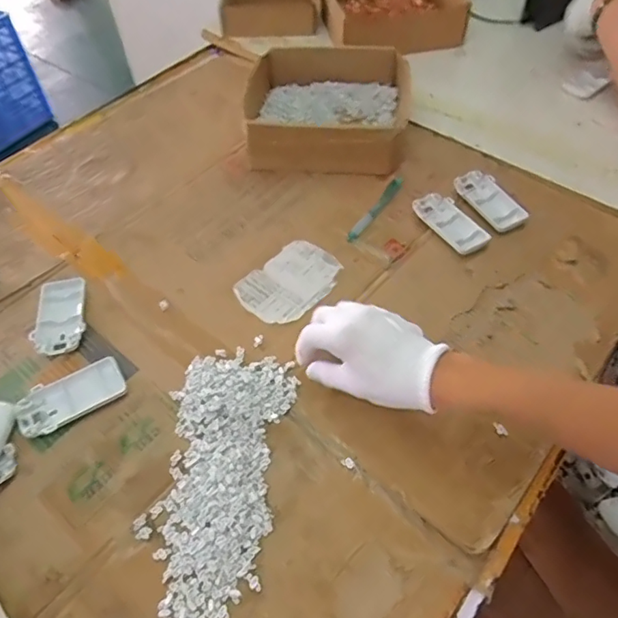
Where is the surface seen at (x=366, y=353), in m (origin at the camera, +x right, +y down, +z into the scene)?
(0.047, 0.036, 0.434)

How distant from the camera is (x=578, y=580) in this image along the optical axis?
701 millimetres

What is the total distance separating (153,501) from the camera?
44.4 cm

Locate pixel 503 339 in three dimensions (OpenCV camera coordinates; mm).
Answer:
(197, 31, 537)

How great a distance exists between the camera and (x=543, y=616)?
2.383ft

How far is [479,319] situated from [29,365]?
0.457 meters

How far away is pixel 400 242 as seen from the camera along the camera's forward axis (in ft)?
2.015

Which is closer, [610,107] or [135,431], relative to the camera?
[135,431]

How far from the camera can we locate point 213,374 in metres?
0.502

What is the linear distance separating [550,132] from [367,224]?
0.298 m

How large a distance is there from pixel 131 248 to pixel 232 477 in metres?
0.308

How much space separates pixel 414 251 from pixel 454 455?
0.779 feet

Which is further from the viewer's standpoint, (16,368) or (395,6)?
(395,6)

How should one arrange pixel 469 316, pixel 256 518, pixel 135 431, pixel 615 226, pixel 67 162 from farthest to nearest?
1. pixel 67 162
2. pixel 615 226
3. pixel 469 316
4. pixel 135 431
5. pixel 256 518

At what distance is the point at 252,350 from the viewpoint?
53.3cm

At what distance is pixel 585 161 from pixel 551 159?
40 millimetres

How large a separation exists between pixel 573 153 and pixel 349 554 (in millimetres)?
563

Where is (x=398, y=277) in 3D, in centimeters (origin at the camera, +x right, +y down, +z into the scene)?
(9.9, -3.5, 58.4)

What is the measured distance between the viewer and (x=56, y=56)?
215.2cm

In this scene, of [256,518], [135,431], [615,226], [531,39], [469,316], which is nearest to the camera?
[256,518]

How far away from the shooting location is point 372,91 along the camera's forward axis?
0.755 m

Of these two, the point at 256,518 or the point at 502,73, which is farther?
the point at 502,73

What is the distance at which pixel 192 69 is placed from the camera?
87.2 centimetres
